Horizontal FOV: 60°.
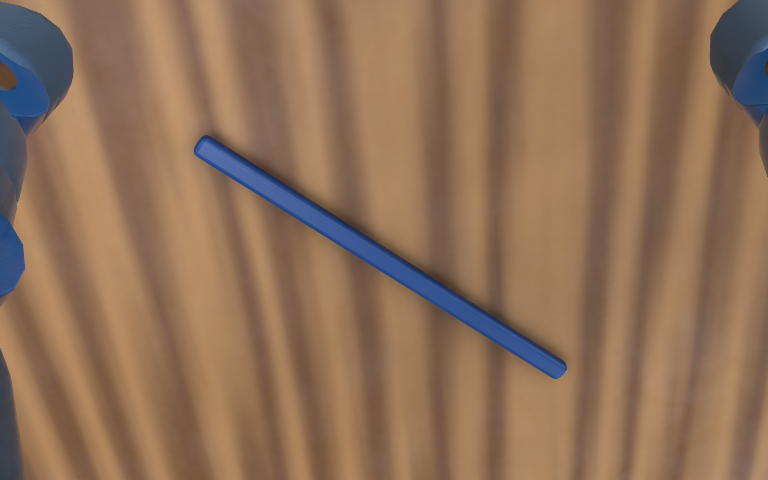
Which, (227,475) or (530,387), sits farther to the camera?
(227,475)

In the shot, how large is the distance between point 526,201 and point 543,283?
5.5 cm

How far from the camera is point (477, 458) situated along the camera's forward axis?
1.493 ft

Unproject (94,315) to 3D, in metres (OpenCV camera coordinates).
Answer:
(-0.177, 0.046, 0.405)

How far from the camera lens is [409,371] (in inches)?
16.65

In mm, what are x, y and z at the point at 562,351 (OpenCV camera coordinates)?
(113, 70, 416)

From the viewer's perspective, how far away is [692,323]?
16.02 inches

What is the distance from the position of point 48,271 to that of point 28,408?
10.9 centimetres

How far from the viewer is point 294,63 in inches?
13.32

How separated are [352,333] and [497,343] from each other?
8.9cm

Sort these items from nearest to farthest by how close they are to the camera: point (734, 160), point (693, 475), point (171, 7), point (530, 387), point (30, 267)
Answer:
point (171, 7), point (734, 160), point (30, 267), point (530, 387), point (693, 475)

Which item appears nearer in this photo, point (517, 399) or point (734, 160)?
point (734, 160)

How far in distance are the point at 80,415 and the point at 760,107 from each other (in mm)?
453

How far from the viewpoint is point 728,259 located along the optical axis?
387mm

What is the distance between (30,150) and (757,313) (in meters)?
0.43

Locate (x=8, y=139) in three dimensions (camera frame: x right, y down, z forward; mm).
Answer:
(-46, -12, 81)

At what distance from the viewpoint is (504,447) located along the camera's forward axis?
0.45m

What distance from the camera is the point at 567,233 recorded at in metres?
0.38

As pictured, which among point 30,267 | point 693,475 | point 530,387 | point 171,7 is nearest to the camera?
point 171,7

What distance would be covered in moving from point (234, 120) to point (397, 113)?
8.7cm

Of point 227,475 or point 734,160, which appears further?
point 227,475

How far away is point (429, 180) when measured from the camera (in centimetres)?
36.6

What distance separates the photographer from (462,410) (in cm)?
43.7
